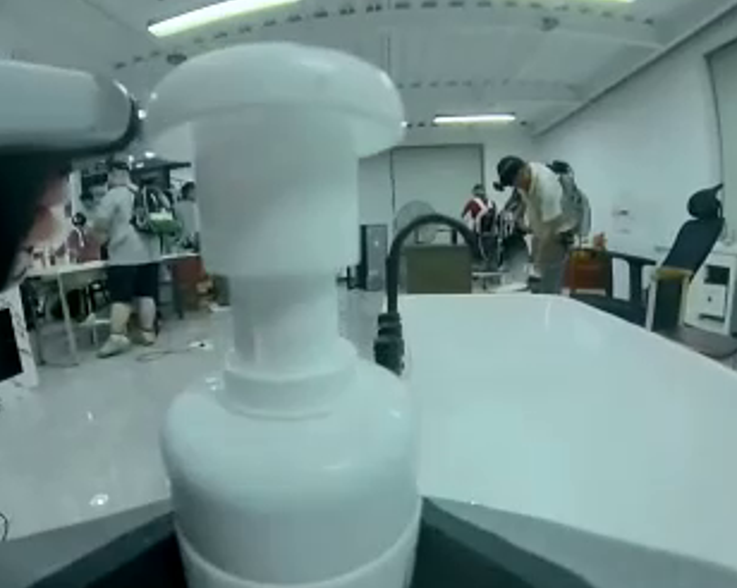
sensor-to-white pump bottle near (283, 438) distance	0.2 ft.
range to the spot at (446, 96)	16.2 ft.
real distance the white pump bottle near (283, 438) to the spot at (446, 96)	18.9 ft.
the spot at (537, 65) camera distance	13.3 ft.
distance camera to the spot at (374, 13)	9.7 ft.
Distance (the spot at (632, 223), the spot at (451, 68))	9.2 ft.
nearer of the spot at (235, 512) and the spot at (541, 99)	The spot at (235, 512).
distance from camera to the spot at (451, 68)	13.8 ft.
